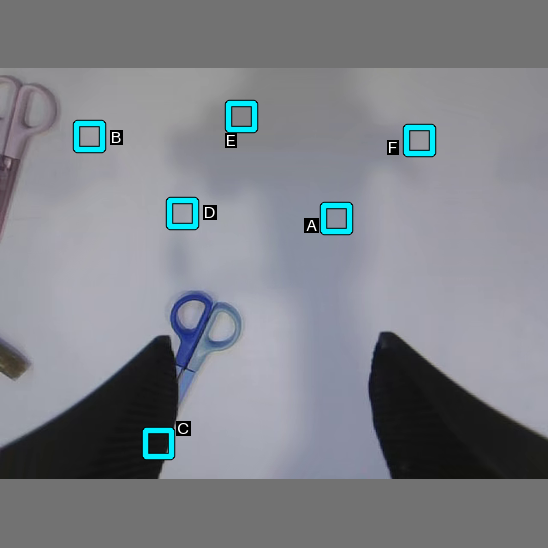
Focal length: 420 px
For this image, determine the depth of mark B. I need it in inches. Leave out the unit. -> 12.1
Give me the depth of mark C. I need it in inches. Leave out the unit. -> 4.0
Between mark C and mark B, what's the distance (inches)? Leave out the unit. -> 10.5
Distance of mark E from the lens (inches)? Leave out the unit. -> 12.1
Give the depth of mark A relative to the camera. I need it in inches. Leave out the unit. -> 12.3
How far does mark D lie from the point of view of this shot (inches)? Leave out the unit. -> 12.3
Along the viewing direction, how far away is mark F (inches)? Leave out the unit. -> 12.1
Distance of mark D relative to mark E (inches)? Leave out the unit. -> 3.3
